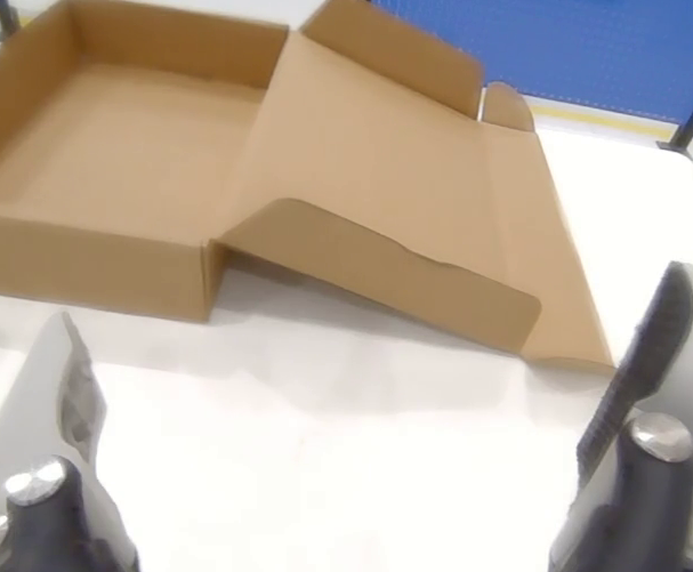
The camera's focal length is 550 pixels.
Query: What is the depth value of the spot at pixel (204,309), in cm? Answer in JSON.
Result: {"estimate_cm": 33.5}
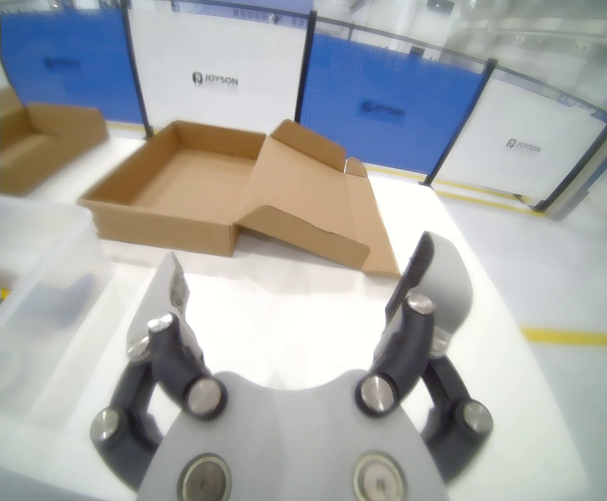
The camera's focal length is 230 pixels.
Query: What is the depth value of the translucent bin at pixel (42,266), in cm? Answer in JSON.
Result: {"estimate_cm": 19.0}
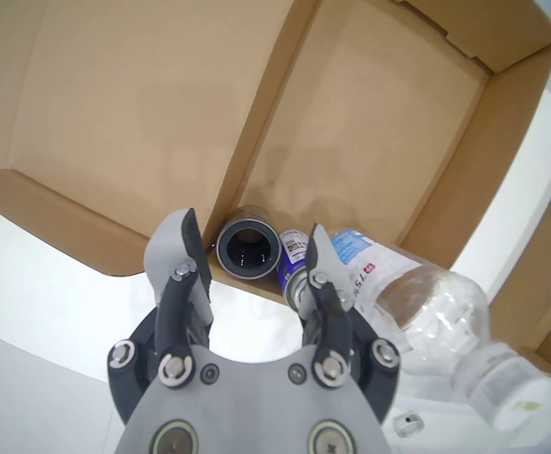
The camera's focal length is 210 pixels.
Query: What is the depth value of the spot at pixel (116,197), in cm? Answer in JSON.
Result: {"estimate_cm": 16.3}
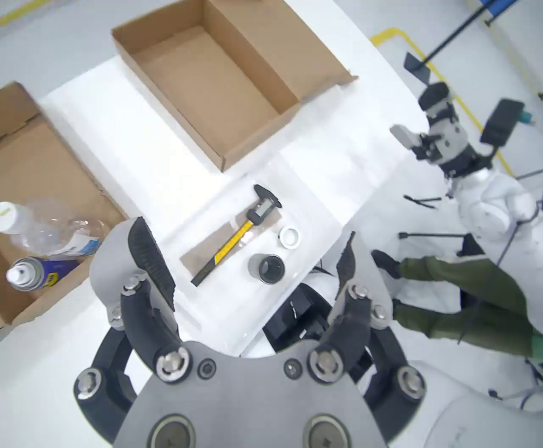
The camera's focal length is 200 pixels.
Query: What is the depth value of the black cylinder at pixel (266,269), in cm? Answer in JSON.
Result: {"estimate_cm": 34.6}
